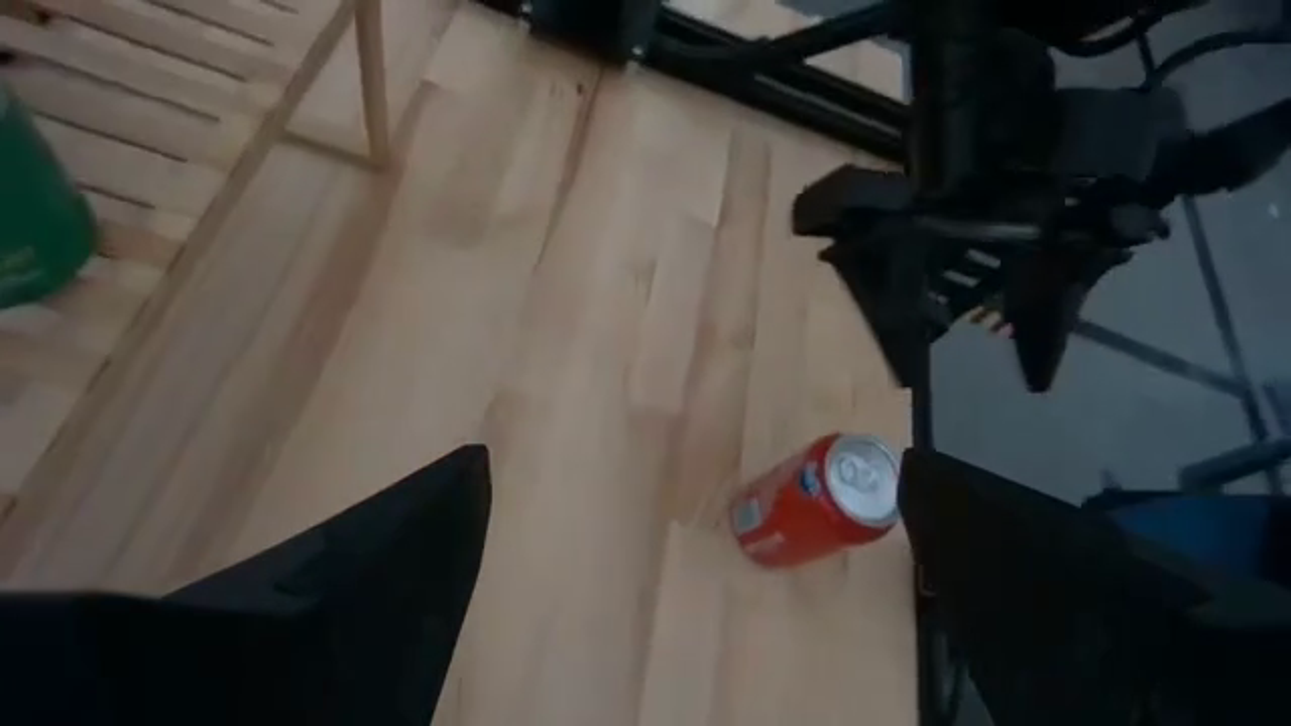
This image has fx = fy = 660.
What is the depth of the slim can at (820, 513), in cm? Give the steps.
Real span ≈ 6.1 cm
Edges: (801, 452), (833, 552)
Span in pixels = √((833 - 801)² + (552 - 452)²) = 105 px
Depth = focal length · real span / span in pixels = 660 · 6.1 / 105 = 38.3 cm
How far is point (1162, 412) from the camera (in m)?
2.015
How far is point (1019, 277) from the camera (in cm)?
35.8
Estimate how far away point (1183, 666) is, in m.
0.059
